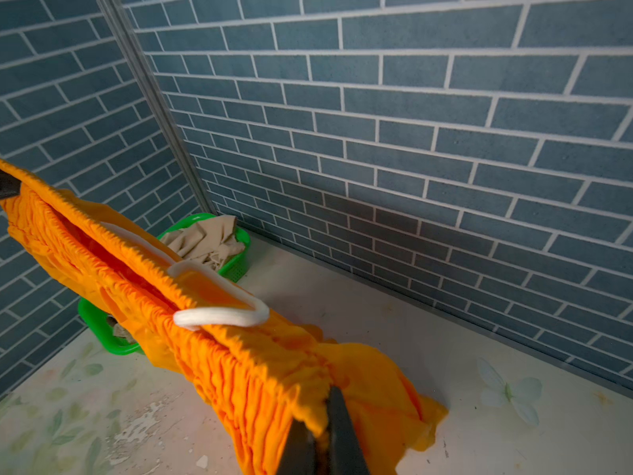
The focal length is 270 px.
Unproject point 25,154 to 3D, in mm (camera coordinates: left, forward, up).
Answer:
(608, 565, 162)

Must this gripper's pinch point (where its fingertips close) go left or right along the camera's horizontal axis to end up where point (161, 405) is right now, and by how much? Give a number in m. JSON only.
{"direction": "left", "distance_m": 0.307}

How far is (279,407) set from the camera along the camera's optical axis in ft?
0.271

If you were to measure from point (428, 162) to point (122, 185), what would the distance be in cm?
76.5

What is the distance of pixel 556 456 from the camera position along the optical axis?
0.409 m

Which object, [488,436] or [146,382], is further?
[146,382]

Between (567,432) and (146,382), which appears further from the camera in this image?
(146,382)

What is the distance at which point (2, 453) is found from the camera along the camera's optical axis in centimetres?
49.9

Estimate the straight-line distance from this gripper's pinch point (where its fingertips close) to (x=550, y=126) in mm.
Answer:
393

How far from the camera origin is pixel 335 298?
656mm

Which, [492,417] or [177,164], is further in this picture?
[177,164]

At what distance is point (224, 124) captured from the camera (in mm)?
632

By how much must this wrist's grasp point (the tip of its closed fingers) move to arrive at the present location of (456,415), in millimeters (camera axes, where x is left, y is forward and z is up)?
(-246, 368, -237)

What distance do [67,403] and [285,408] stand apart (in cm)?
75.4

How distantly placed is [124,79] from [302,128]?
1.642ft

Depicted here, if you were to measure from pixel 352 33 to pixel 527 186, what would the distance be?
0.309 meters

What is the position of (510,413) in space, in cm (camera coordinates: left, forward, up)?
(-33.6, 45.5, -28.5)

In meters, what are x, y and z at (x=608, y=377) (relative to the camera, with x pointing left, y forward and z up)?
(-0.512, 0.462, -0.230)

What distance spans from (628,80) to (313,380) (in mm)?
395

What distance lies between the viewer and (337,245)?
67.7cm

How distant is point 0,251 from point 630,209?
106.9 centimetres

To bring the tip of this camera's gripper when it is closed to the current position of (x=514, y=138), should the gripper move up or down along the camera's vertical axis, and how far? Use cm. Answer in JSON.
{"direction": "up", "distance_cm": 16.9}

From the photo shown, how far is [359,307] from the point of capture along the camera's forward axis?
0.632 m

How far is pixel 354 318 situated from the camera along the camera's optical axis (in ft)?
2.021

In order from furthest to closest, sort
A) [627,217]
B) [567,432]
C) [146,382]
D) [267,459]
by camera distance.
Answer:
[146,382]
[567,432]
[627,217]
[267,459]

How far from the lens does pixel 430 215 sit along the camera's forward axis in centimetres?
47.6

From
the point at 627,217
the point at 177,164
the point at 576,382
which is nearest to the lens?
the point at 627,217
